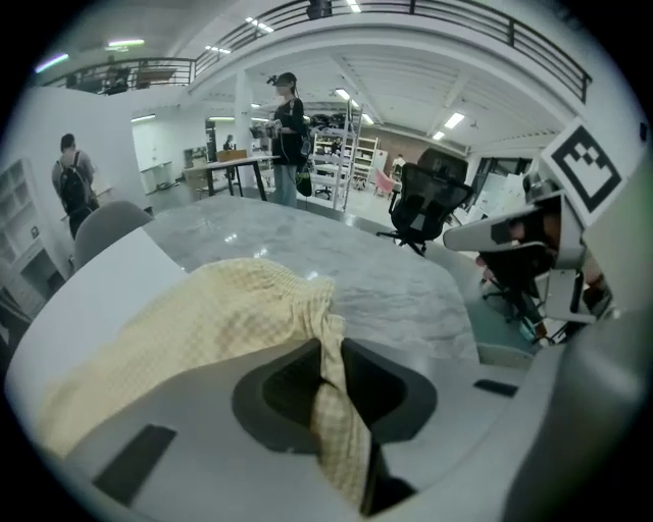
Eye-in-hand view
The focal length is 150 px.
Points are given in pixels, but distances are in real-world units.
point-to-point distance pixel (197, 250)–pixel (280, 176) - 156.0 centimetres.
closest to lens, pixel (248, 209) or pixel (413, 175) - Pixel (248, 209).
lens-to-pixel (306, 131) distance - 119.0 centimetres.
